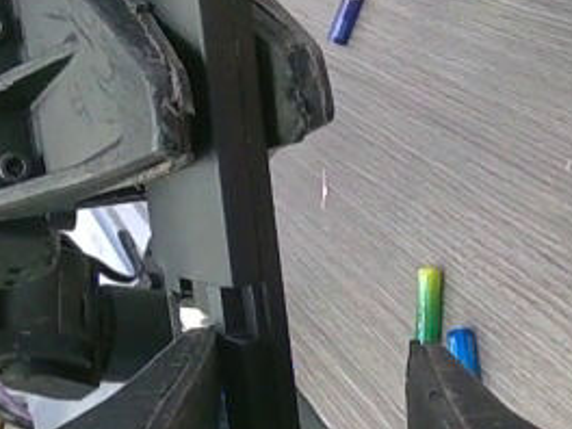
Which of point (473, 362) and point (122, 178) is at the greater distance from the camera?
=> Point (473, 362).
Which lies at a shorter distance from the camera: point (477, 391) or point (111, 83)?
=> Point (477, 391).
Give me the range from the camera to the remote at (187, 53).
=> Around 5.0 inches.
Which one is more distant from the lens: point (167, 252) or point (217, 139)?
=> Point (167, 252).
Quick one: depth of point (191, 328)?
=> Around 5.7 inches.
how far point (191, 328) from the remote at (187, 53)
=> Around 1.8 inches.
